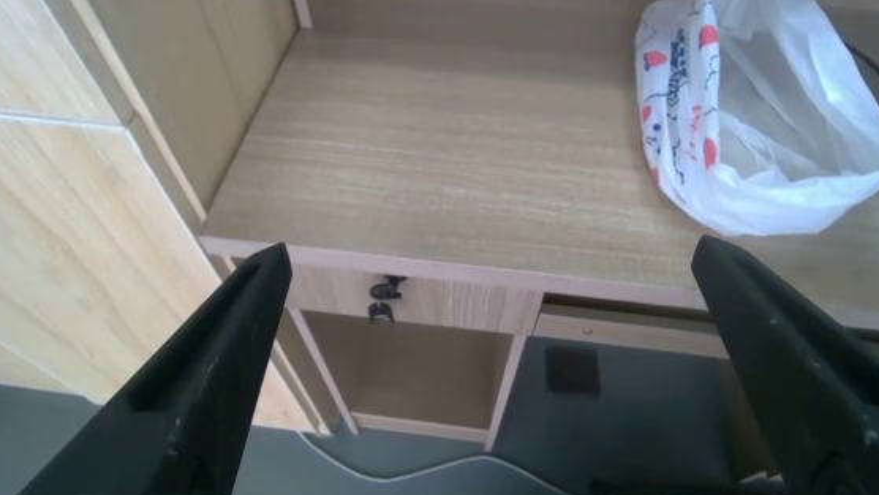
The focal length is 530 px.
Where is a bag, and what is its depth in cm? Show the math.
Pixel: (773, 151)
Opposite edges: (650, 166), (848, 53)
Apparent span = √((848 − 650)² + (166 − 53)²) = 228 px
Actual span ≈ 20.4 cm
Distance from the camera = focal length × actual span ÷ apparent span = 530 × 20.4 ÷ 228 = 47.4 cm
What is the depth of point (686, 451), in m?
1.065
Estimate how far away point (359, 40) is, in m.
0.621
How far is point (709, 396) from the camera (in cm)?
112.9
